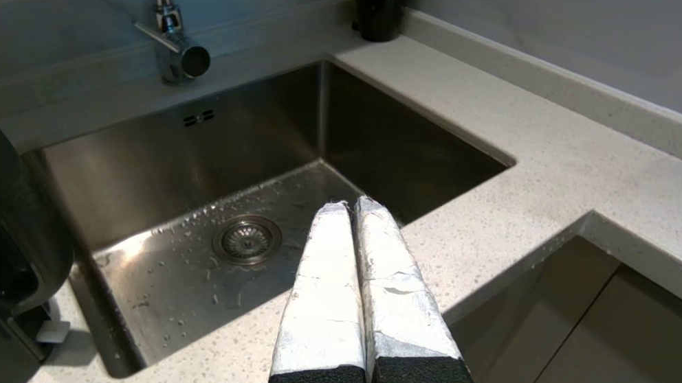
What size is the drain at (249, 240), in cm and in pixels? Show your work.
Actual size ~ 11.0 cm
Opposite edges: (214, 240), (280, 240)
Size in the image = 280 - 214 = 66 px
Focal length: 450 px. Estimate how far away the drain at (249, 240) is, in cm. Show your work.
Distance = focal length * actual size / size in the image = 450 * 11.0 / 66 = 75.0 cm
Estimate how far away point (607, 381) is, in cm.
59.4
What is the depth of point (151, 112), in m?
0.62
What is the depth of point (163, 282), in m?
0.67
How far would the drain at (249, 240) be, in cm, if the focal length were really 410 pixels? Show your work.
Distance = focal length * actual size / size in the image = 410 * 11.0 / 66 = 68.3 cm
